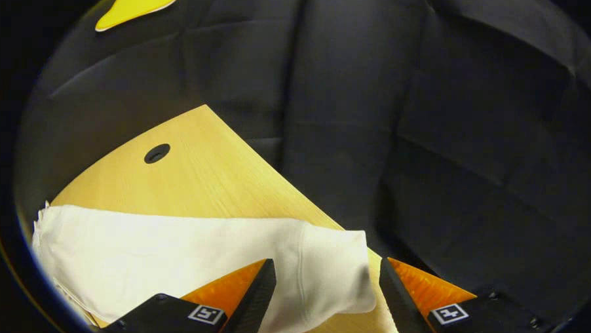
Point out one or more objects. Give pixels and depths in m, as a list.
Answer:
- worktop (214, 181): 0.228 m
- sleeve cuff (329, 276): 0.133 m

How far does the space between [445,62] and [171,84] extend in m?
0.504

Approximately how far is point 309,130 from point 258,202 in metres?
0.285

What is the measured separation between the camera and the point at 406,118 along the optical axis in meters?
0.340

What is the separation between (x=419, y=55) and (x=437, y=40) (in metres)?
0.048

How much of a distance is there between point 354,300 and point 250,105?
1.491 ft

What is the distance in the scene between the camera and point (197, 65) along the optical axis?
1.137 ft

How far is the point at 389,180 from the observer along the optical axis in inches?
15.94

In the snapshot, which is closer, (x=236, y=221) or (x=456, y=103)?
(x=236, y=221)

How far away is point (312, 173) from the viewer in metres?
0.467

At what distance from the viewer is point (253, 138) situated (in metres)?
0.505

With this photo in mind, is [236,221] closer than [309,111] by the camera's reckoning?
Yes

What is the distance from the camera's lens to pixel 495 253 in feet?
0.758

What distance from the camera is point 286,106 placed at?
0.453m

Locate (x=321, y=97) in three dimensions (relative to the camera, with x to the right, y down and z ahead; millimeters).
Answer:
(48, -156, 398)

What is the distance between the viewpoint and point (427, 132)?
0.317m

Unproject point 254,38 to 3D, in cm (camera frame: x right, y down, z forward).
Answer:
(-9.6, -29.7, 35.1)

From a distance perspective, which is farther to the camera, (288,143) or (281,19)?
(288,143)
